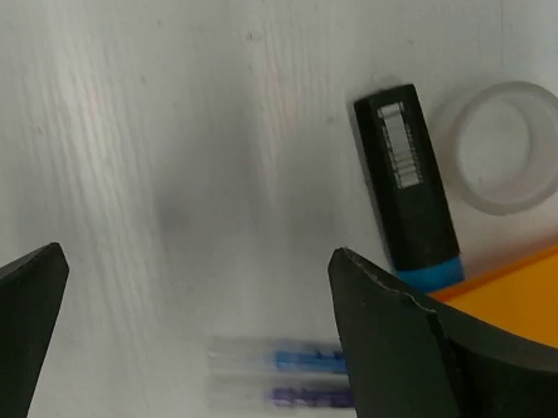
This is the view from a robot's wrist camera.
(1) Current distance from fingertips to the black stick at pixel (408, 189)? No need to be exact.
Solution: The fingertips are 0.10 m from the black stick at pixel (408, 189).
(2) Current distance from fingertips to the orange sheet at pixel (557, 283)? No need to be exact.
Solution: The fingertips are 0.16 m from the orange sheet at pixel (557, 283).
